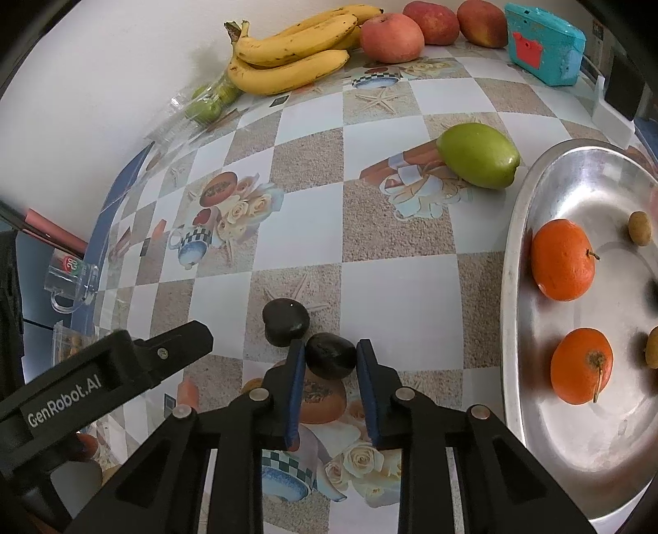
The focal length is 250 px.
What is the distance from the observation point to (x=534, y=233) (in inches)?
3.56

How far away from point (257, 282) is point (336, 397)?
0.297ft

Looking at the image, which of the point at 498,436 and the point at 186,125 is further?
the point at 186,125

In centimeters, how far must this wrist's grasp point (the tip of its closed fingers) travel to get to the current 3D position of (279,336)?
2.8

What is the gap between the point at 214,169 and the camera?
0.23 meters

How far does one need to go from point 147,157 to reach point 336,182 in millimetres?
487

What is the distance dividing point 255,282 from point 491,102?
24.2cm

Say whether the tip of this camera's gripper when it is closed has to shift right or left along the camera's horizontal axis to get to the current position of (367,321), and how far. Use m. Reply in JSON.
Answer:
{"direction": "right", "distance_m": 0.020}

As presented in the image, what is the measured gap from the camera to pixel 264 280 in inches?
6.51

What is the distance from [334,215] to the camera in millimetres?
159

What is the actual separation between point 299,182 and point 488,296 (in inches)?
5.93

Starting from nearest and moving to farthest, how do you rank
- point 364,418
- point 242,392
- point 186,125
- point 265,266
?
point 364,418, point 242,392, point 265,266, point 186,125

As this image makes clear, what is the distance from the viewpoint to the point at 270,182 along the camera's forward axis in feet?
0.63

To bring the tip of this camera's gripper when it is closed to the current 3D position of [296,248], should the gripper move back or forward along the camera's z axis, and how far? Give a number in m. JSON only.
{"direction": "forward", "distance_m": 0.033}

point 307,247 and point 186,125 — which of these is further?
point 186,125

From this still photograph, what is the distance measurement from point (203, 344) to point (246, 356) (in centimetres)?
4.6

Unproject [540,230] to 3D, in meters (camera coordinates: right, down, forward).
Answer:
(0.100, -0.025, 0.086)

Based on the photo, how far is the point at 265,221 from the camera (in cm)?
18.0

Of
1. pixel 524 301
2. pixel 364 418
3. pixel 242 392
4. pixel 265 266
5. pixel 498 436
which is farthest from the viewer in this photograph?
pixel 265 266

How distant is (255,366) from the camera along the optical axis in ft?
0.49

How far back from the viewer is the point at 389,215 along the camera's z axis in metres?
0.14

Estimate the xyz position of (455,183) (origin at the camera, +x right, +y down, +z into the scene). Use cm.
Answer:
(7.9, -6.2, 13.4)

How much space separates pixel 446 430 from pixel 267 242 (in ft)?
0.51

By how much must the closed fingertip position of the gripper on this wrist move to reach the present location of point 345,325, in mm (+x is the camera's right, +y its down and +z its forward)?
(8, -13, 7)

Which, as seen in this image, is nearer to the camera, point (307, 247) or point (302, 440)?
point (302, 440)

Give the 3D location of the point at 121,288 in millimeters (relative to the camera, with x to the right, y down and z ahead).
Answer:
(-281, 7, 259)

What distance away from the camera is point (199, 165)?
0.25m
